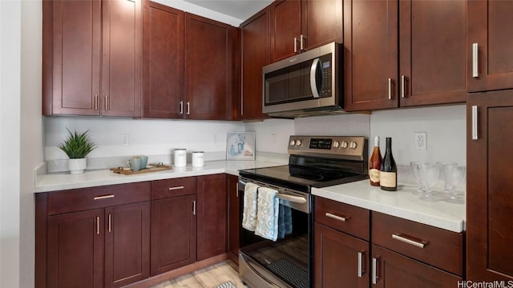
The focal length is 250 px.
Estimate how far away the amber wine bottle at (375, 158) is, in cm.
155.3
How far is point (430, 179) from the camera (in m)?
1.291
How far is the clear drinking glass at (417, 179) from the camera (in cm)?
137.3
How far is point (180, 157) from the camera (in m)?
2.416
